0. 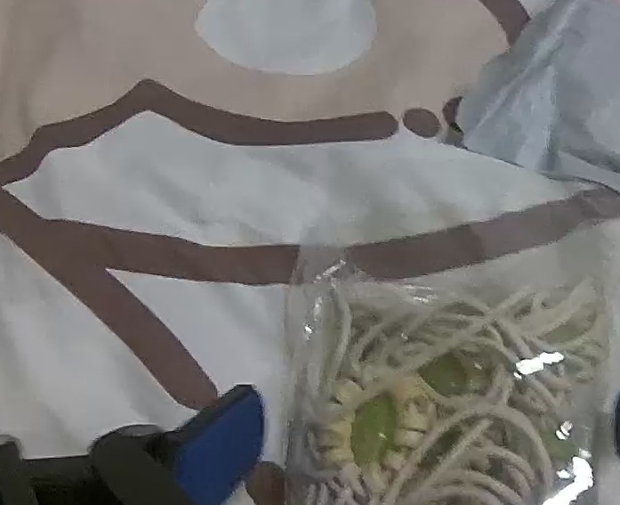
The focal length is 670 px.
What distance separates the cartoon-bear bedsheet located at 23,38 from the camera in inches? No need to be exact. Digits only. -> 9
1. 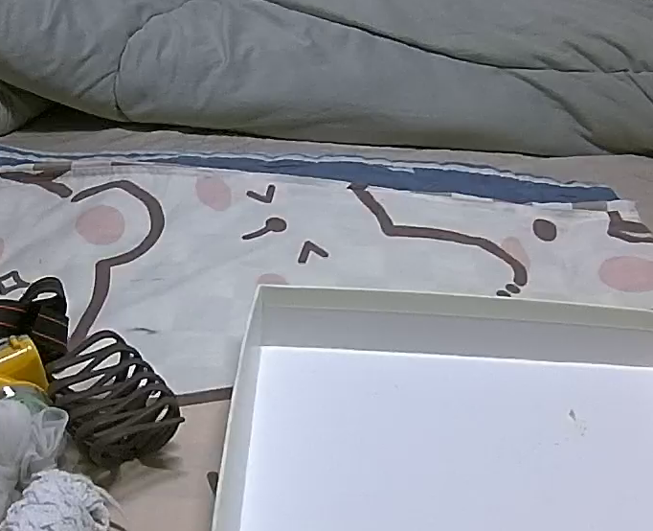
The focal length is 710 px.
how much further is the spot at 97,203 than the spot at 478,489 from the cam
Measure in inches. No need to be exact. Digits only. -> 8
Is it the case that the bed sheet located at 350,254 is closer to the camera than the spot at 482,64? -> Yes.
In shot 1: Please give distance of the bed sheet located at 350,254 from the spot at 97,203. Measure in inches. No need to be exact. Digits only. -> 9
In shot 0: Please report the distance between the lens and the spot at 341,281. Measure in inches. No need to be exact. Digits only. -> 7
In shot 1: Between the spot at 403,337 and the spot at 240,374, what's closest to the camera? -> spot at 240,374
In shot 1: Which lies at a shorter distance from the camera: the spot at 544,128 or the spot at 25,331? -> spot at 25,331
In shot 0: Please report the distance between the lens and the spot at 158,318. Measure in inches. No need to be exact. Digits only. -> 7
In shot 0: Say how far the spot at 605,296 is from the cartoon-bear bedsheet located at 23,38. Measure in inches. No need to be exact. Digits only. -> 8
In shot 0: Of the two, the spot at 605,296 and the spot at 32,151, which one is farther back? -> spot at 32,151
